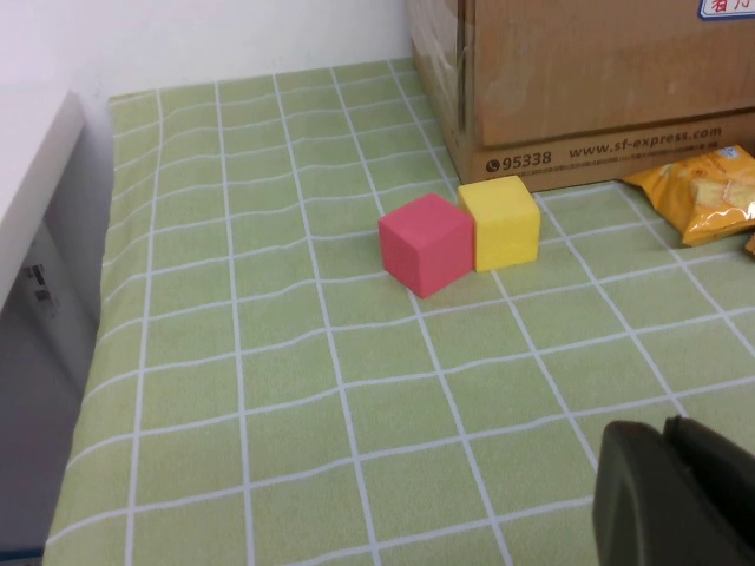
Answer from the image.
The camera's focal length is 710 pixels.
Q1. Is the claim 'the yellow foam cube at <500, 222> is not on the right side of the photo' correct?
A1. no

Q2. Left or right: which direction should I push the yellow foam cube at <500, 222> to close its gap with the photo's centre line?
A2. left

